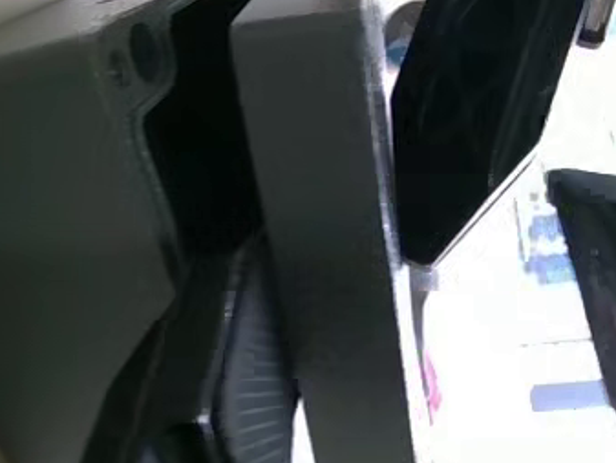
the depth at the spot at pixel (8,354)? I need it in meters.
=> 0.107 meters
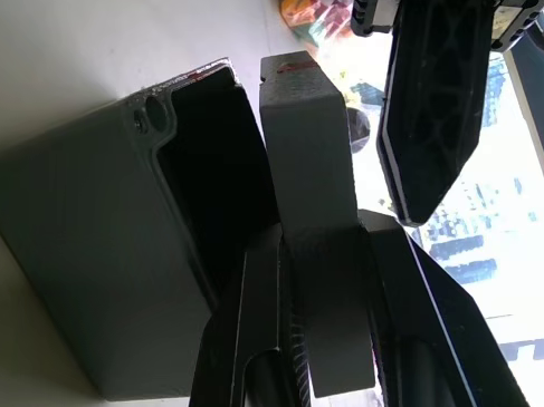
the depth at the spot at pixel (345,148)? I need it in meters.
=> 0.080 meters
